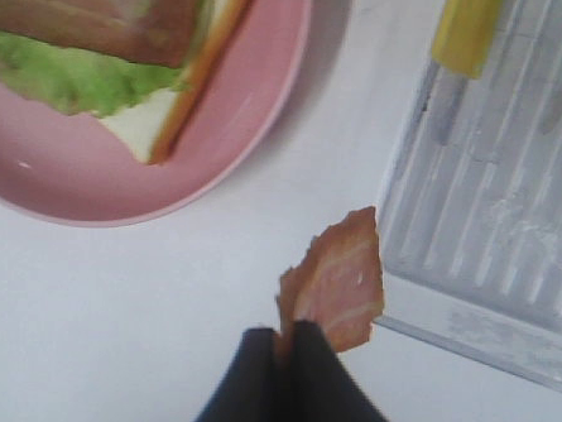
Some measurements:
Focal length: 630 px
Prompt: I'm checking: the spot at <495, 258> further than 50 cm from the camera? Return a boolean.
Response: false

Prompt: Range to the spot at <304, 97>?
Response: approximately 28.2 cm

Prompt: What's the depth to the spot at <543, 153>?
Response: approximately 26.4 cm

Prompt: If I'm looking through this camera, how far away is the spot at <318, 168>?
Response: approximately 28.5 cm

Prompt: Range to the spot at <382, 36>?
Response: approximately 27.1 cm

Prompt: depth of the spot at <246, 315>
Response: approximately 30.3 cm

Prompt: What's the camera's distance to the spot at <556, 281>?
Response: approximately 27.1 cm

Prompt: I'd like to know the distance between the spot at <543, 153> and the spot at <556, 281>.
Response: approximately 5.4 cm

